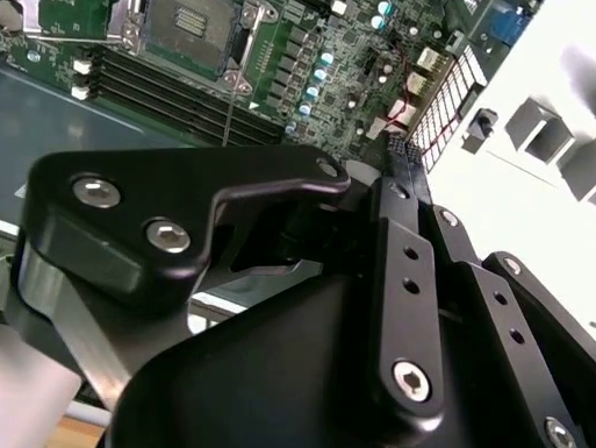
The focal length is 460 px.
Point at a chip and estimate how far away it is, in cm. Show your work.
Position in the image: (191, 25)
Edges: (147, 7), (231, 42)
Span in pixels = √((231 − 147)² + (42 − 7)²) = 91 px
Physical span ≈ 5.8 cm
Depth = focal length × physical span ÷ span in pixels = 460 × 5.8 ÷ 91 = 29.3 cm
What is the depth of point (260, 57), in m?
0.319
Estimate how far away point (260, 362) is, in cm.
6.9
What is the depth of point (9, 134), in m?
0.348
